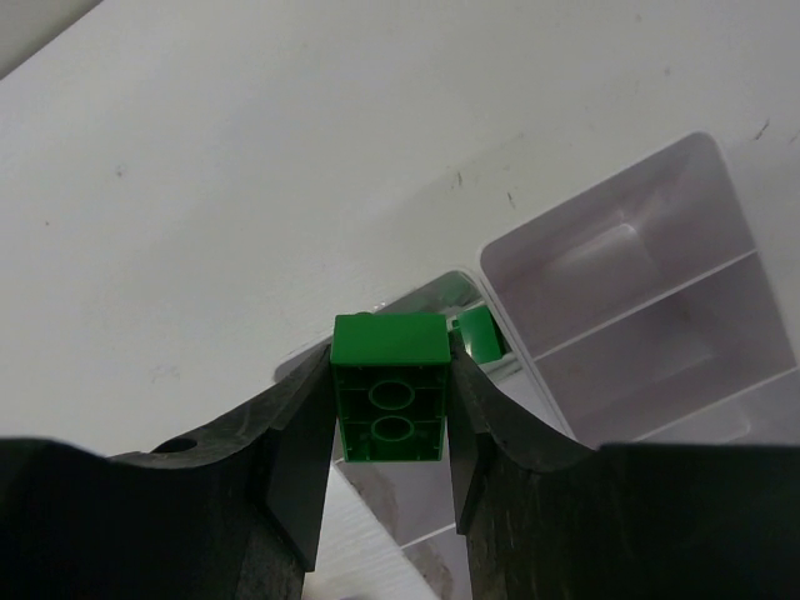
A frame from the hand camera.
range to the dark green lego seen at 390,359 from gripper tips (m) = 0.021
